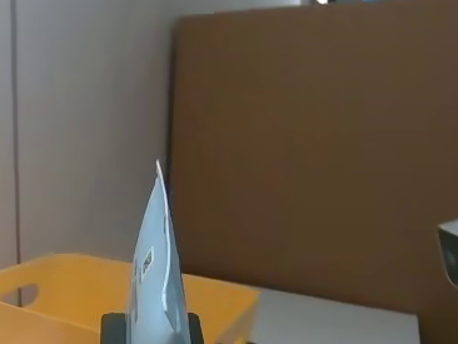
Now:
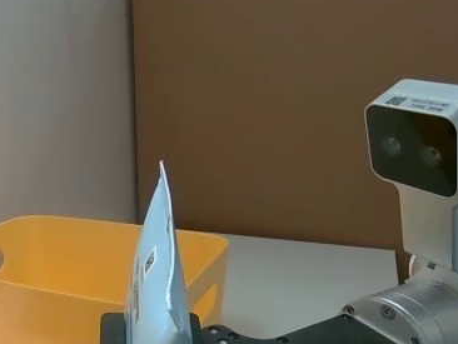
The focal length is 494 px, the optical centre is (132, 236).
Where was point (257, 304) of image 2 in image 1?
out of view
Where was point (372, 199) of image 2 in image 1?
[396, 263]
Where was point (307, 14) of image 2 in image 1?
[341, 84]
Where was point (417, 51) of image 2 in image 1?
[446, 126]
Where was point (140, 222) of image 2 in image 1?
hidden
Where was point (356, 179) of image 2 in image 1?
[381, 243]
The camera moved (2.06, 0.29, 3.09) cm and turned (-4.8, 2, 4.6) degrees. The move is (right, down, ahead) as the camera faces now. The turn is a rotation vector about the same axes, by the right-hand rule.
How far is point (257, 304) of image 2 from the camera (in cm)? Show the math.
Same point in image 1: out of view, so can't triangulate
Depth ~ 64.8 cm
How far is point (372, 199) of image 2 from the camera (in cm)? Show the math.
Same point in image 1: (396, 263)
Lens distortion: small
Corrected for the turn = (396, 263) rotated by (4.8, -2, -4.6) degrees = (374, 201)
Shift in x = 374 - 372 = 2 px, too small to triangulate
Depth ~ 80.2 cm
